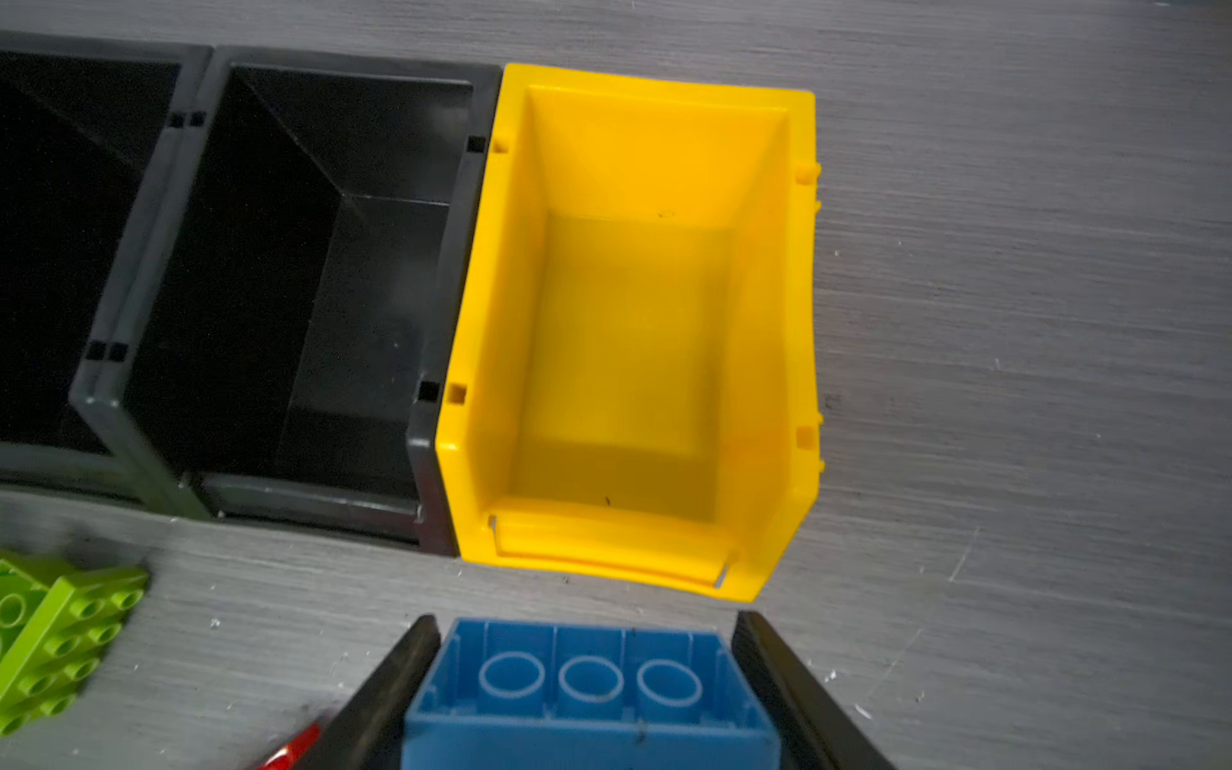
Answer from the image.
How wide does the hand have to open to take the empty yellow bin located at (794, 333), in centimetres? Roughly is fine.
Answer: 12 centimetres
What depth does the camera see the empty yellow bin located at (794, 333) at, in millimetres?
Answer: 145 millimetres
